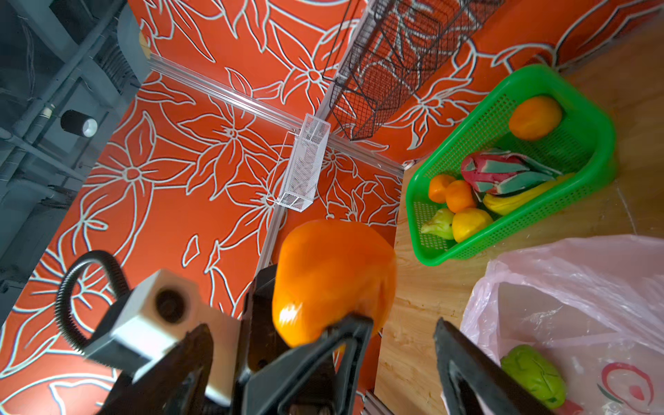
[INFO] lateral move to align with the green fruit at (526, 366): 28.4 cm right
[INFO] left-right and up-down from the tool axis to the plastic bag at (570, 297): 20.1 cm right, 6.2 cm down
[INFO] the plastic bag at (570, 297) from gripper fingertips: 22.2 cm
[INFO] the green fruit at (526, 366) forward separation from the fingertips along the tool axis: 12.6 cm
